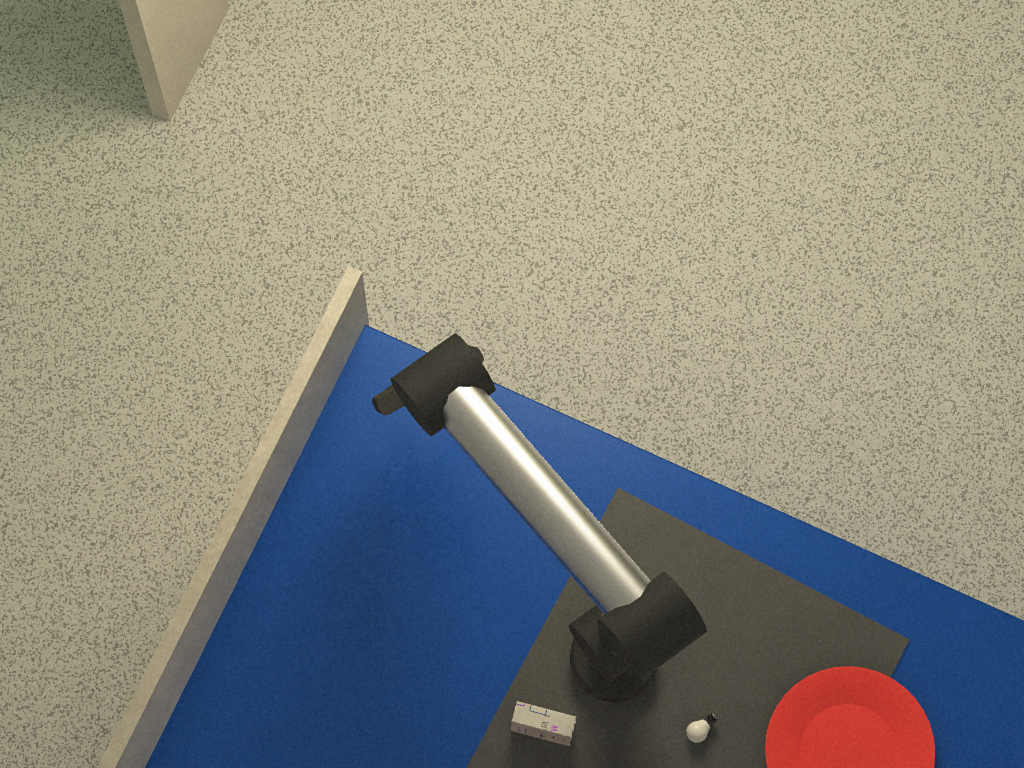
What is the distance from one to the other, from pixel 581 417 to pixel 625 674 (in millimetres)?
886

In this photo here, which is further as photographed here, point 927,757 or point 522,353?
point 522,353

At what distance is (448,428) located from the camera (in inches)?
150.39

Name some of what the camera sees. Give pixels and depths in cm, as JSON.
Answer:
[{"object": "bulb", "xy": [700, 728], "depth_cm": 408.9}]

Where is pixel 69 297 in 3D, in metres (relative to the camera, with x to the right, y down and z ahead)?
(-0.693, -0.136, 4.940)

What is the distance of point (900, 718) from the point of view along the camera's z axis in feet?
13.486

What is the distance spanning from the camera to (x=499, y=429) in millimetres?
3791

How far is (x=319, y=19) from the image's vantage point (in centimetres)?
506.6

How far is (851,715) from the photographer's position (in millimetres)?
4117

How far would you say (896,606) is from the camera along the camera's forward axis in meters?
4.163

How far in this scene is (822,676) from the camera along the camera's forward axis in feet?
13.506

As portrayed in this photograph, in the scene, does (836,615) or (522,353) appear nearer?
(836,615)

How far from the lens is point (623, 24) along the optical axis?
5.067m

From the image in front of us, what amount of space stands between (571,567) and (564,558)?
1.4 cm

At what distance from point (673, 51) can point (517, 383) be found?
23.86 inches

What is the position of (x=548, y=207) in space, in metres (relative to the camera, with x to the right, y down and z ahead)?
(0.058, -0.279, 4.985)

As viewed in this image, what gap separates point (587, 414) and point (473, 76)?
58.6 centimetres

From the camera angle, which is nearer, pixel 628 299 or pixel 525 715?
pixel 525 715
